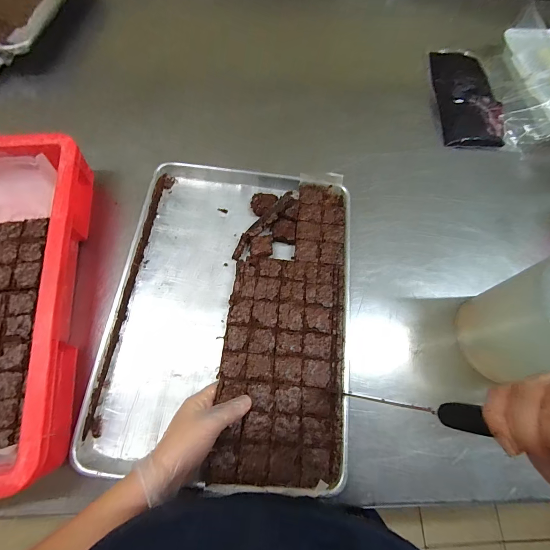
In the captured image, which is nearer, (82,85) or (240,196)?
(240,196)

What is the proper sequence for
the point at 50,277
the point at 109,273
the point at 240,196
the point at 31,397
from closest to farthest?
1. the point at 31,397
2. the point at 50,277
3. the point at 109,273
4. the point at 240,196

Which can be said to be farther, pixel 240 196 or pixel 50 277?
pixel 240 196

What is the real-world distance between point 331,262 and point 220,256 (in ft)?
0.56

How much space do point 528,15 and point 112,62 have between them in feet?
2.79

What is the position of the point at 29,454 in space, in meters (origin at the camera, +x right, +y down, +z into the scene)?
(-0.245, 0.179, 0.300)

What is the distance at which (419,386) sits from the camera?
16.23 inches

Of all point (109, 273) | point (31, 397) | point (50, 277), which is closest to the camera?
point (31, 397)

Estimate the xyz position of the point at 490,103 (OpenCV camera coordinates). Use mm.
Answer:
(436, -347, 607)

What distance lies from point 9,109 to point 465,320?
2.884 ft

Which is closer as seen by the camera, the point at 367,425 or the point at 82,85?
the point at 367,425

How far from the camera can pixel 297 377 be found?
39.0 centimetres

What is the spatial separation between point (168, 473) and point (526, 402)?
0.30 metres

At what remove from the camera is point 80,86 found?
583 mm

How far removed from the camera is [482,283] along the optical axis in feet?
1.54

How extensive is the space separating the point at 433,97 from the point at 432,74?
72mm

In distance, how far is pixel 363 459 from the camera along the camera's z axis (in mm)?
385

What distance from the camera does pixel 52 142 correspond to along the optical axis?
43.9 centimetres

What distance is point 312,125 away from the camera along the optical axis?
1.888ft

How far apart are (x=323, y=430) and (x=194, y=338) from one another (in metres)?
0.21

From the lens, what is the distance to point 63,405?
361 millimetres

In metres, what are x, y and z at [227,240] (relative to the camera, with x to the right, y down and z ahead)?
(-0.075, -0.055, 0.477)

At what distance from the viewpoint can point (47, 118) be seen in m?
0.57
